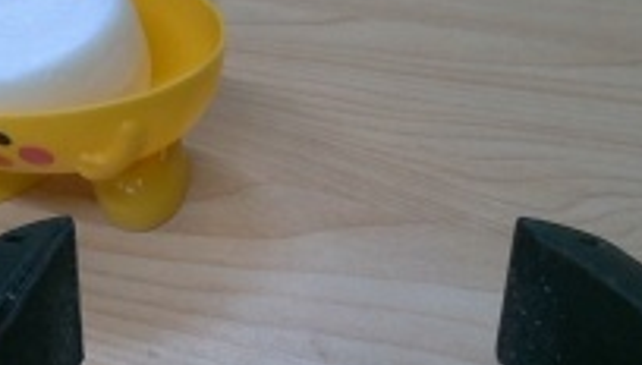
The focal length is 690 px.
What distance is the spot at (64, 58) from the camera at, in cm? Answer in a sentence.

Relative to the camera, the spot at (64, 58) sits at a depth of 18.1 cm.

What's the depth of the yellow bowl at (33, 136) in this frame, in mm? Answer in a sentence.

Looking through the camera, the yellow bowl at (33, 136) is about 177 mm away.

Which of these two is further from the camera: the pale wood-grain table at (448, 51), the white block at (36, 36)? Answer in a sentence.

As for the pale wood-grain table at (448, 51) and the white block at (36, 36), the farther away is the pale wood-grain table.

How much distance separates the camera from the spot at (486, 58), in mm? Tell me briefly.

The depth of the spot at (486, 58) is 267 mm.

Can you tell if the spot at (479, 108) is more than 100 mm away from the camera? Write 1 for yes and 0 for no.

1

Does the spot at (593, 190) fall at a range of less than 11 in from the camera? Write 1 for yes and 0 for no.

1

